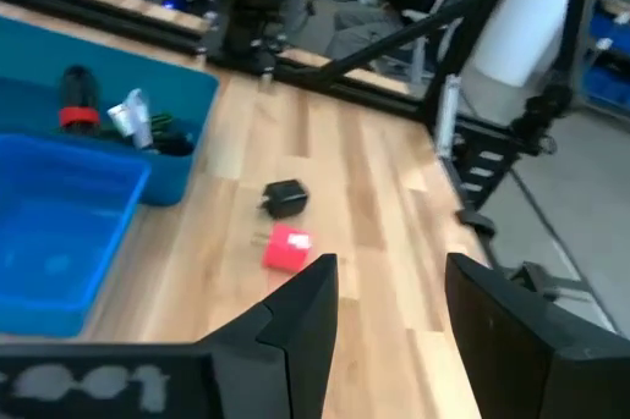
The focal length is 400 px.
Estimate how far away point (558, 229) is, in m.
2.58
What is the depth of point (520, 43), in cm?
464.5
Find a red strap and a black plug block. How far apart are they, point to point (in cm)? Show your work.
Red strap: pixel (72, 114), depth ≈ 38.2 cm
Black plug block: pixel (285, 197), depth ≈ 41.6 cm
Difference in the image plane ≈ 21.7 cm
Depth difference = 41.6 − 38.2 = 3.4 cm
Distance = √(difference in the image plane² + depth difference²) = √(21.7² + 3.4²) = 22.0 cm
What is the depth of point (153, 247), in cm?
35.0
